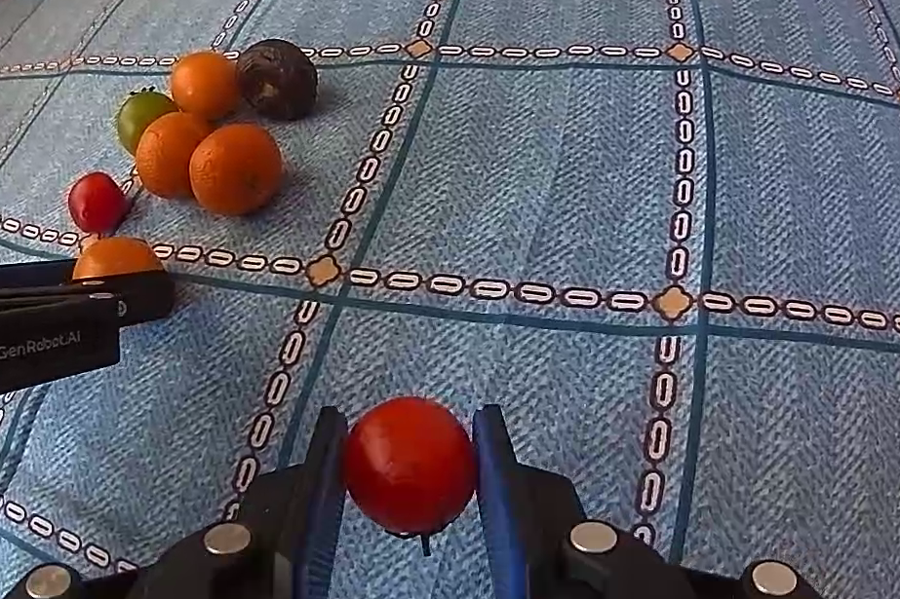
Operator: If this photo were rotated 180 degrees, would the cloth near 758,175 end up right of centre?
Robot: no
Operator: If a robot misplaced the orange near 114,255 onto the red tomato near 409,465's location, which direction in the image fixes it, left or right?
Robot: left
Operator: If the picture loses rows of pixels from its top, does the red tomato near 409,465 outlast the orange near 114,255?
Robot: yes
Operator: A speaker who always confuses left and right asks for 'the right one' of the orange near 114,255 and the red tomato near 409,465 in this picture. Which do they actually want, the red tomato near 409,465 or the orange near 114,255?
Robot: the orange
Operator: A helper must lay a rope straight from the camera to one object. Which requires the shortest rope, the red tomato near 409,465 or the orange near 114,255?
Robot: the red tomato
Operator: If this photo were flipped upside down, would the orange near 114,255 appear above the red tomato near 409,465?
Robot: no
